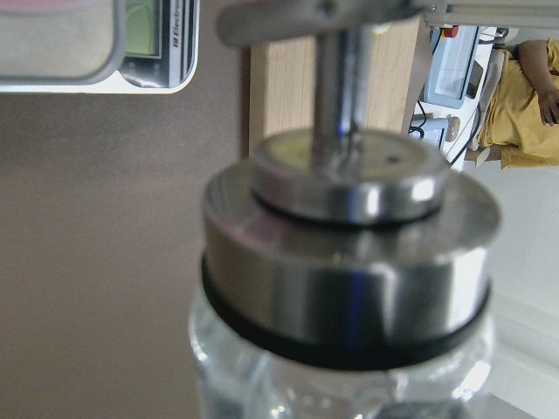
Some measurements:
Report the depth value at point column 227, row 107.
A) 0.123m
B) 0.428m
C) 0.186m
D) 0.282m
D

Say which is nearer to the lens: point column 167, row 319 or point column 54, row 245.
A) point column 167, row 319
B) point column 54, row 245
B

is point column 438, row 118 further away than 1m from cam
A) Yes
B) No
B

